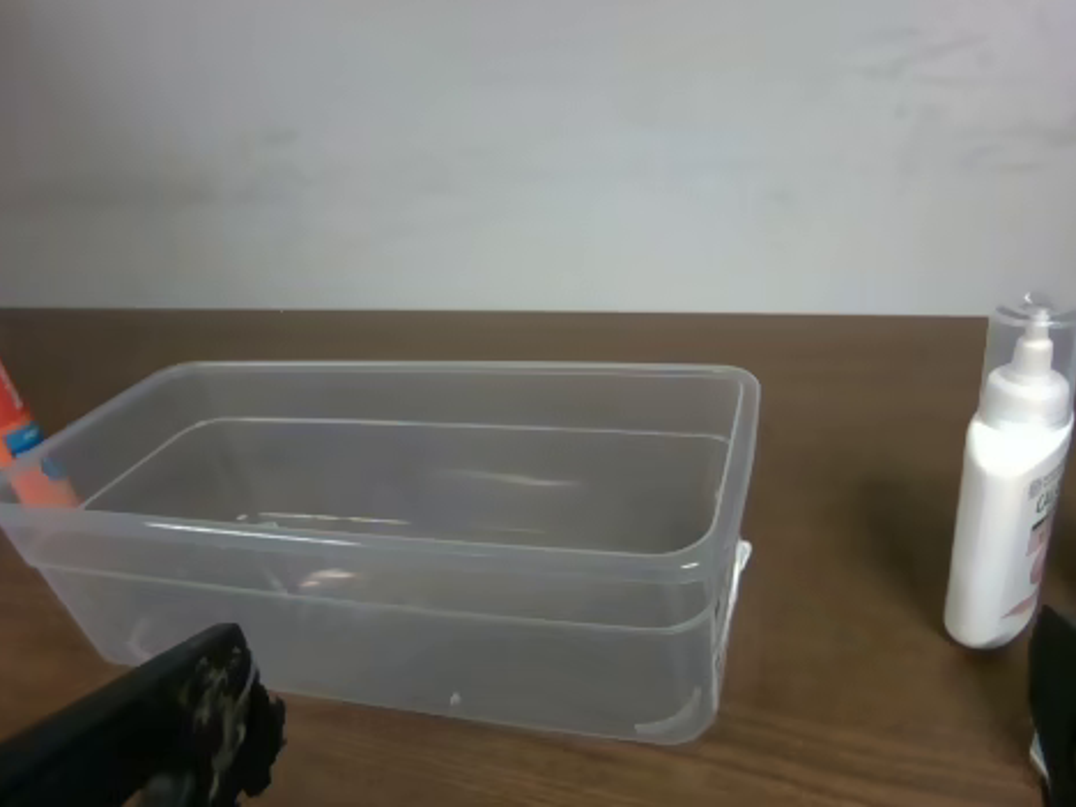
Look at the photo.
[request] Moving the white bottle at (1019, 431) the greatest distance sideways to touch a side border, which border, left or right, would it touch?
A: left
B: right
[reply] A
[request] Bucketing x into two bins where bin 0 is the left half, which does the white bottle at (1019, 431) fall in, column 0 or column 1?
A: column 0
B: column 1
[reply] B
